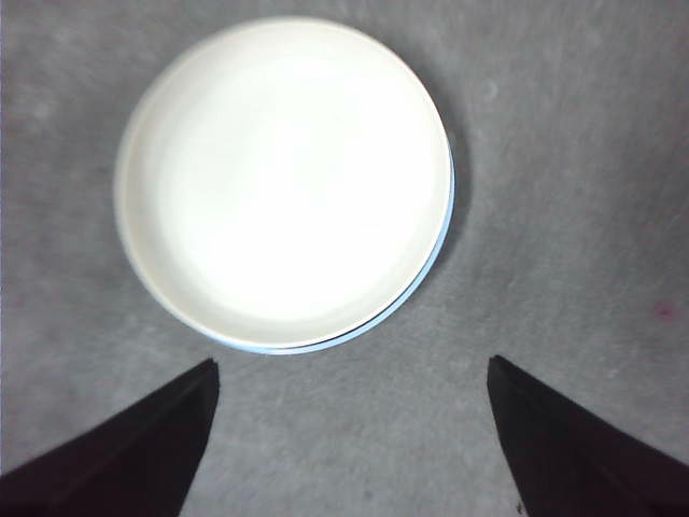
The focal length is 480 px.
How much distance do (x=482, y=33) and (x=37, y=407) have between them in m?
0.390

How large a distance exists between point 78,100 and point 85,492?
0.375 meters

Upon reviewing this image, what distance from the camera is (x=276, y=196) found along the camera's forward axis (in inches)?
12.74

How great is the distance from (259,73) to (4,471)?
12.48 inches

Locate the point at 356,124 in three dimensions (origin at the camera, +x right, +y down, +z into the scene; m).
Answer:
(0.003, -0.089, 0.324)

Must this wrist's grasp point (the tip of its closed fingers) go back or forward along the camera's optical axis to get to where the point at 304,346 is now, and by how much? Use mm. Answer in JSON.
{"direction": "forward", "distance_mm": 158}

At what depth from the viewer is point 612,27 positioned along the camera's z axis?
315 millimetres

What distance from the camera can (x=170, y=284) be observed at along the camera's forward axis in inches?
11.95

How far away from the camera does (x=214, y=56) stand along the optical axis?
0.334 meters

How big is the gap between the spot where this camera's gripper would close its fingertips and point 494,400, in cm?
3.4

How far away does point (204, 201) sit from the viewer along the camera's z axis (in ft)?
1.074

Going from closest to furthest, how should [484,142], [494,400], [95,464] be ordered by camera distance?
[95,464] → [494,400] → [484,142]

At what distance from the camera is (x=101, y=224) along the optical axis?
345 mm

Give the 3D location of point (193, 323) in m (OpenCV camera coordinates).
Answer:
(-0.096, 0.040, 0.291)

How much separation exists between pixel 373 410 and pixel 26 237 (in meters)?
0.277

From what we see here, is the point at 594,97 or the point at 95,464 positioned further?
the point at 594,97

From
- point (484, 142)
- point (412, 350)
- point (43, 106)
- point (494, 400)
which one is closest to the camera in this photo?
point (494, 400)

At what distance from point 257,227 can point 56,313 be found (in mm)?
154

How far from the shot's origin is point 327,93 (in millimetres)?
334

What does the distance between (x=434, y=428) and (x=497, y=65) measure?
9.25 inches

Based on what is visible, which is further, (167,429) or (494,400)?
(494,400)

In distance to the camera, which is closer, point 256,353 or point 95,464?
point 95,464

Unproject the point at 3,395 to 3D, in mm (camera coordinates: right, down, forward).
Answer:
(-238, 95, 331)

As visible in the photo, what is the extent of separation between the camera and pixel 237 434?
29.9 centimetres

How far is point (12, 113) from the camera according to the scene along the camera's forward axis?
0.376m

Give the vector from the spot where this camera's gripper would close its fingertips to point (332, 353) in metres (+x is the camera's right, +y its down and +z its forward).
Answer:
(-0.014, 0.030, 0.177)

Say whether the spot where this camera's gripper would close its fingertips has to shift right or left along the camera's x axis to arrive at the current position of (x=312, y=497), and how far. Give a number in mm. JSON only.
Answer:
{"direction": "left", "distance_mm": 24}
